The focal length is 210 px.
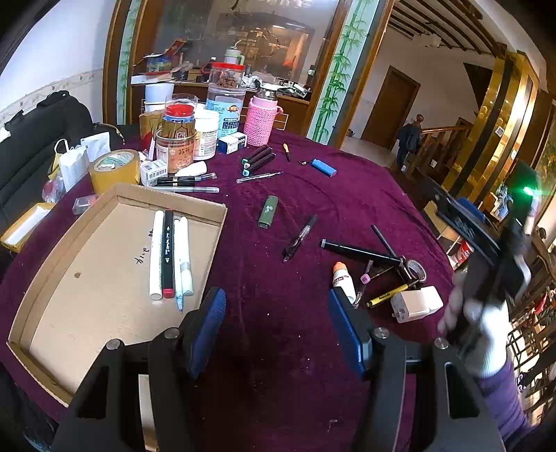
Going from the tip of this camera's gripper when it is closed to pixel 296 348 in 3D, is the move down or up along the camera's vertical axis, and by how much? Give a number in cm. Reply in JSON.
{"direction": "down", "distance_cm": 9.1}

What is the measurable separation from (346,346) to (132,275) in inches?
9.34

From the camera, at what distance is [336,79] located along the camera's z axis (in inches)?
42.48

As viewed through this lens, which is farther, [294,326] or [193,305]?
[294,326]

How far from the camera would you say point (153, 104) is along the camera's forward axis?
1.174 ft

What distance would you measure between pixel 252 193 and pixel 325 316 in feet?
0.842

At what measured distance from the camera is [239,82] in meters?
0.418

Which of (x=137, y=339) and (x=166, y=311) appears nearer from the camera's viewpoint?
(x=137, y=339)

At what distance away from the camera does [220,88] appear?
1.345ft

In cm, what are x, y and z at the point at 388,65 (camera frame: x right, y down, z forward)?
(242.3, -364.8, 306.5)

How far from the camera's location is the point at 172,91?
1.211 ft

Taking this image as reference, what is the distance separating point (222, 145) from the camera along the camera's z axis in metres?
0.483

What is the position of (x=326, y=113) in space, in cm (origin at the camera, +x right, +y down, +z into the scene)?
(34.1, -82.0, 126.0)

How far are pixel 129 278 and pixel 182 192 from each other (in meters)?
0.192

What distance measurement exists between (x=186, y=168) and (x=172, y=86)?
22.4 cm

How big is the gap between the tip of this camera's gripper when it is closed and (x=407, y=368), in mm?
89

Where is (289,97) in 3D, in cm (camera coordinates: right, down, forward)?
(7.7, -79.6, 106.6)

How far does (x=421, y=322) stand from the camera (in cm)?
26.6

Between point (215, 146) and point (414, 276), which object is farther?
point (215, 146)

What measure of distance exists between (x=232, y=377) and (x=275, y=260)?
0.166 meters

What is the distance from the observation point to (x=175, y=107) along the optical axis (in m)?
0.306

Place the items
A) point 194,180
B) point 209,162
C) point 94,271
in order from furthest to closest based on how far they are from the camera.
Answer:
point 209,162 → point 194,180 → point 94,271

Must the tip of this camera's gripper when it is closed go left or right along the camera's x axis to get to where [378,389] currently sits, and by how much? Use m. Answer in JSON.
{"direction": "right", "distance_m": 0.032}

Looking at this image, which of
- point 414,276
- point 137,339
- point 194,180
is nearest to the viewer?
point 137,339

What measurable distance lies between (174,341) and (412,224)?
1.939 ft

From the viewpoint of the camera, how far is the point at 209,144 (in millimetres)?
426

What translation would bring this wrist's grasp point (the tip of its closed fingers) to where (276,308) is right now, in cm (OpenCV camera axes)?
(0.0, 5.3, 11.0)
